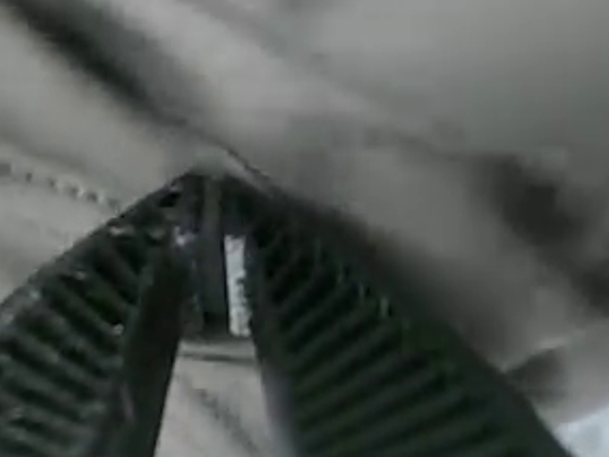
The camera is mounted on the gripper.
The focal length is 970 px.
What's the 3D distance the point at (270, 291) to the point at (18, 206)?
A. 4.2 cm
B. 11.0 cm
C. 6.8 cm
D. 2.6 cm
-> A. 4.2 cm
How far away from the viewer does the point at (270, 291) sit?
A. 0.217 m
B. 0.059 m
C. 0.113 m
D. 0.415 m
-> C. 0.113 m
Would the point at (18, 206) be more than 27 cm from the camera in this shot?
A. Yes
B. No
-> B. No
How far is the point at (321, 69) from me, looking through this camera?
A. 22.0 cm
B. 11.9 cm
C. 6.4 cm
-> B. 11.9 cm
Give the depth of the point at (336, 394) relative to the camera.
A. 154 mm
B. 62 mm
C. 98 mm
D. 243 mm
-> C. 98 mm
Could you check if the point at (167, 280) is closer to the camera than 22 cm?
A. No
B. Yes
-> B. Yes
